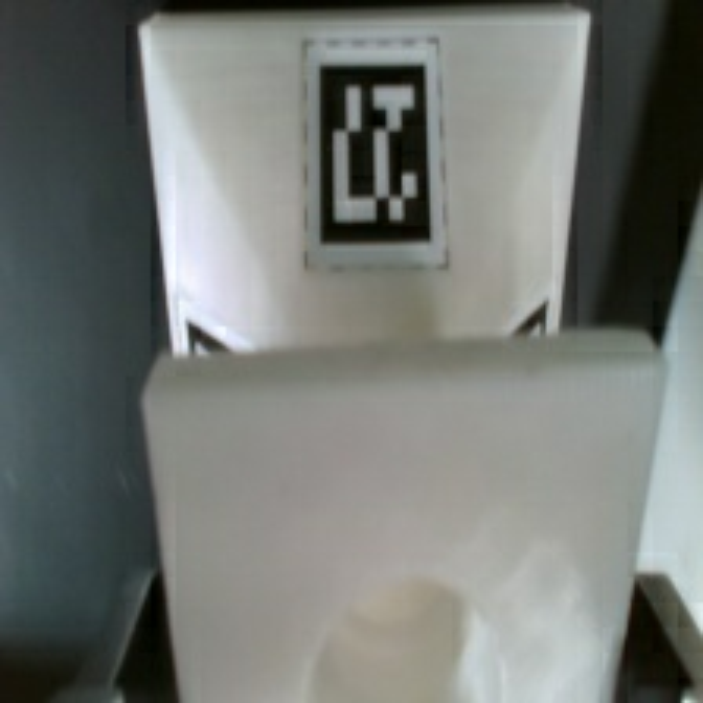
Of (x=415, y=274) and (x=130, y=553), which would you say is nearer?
(x=415, y=274)

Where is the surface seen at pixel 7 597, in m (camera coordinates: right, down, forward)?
(-0.094, 0.038, 0.134)

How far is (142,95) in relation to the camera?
0.104 meters

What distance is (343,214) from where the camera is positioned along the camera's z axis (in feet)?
0.341

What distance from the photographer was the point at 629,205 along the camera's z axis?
116 millimetres

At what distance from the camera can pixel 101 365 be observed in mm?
119

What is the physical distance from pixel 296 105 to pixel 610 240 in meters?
0.075

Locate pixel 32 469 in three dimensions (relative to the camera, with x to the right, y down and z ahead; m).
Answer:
(-0.081, 0.017, 0.124)

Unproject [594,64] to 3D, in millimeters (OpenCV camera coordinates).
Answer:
(51, -34, 107)

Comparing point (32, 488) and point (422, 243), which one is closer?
point (422, 243)

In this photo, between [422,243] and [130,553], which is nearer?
[422,243]

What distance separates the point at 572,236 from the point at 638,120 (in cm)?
1.9

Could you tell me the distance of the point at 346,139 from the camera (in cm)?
10.3

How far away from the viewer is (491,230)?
10.7 centimetres

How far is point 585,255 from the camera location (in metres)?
0.118

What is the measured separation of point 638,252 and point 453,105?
5.2 cm

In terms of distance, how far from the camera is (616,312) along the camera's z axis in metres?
0.122

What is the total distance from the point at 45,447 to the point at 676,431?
15.6cm

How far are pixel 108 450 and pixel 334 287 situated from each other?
0.211ft

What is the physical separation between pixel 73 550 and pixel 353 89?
0.099 meters

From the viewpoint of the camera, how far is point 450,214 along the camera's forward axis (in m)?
0.105
